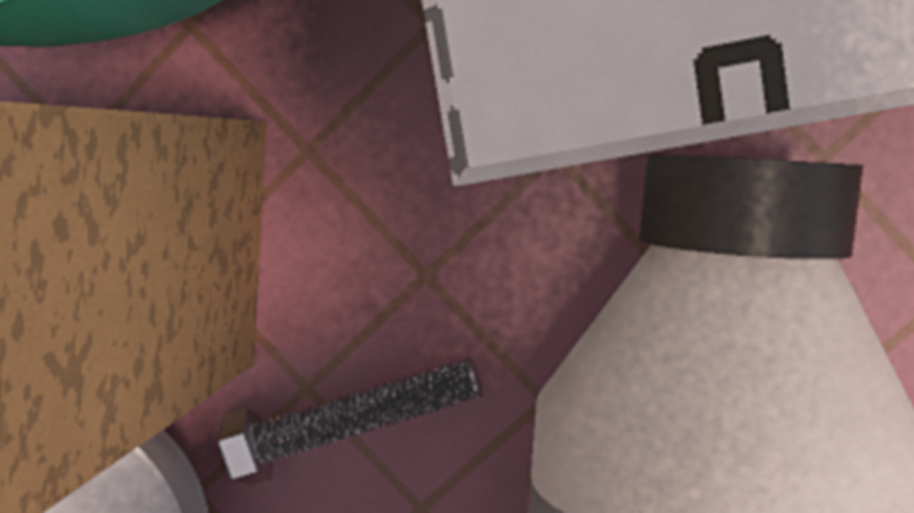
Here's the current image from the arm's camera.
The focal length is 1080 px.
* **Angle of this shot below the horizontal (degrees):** 82
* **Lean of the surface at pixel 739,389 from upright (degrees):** 58
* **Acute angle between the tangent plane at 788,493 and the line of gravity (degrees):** 82
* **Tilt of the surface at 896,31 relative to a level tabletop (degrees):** 0
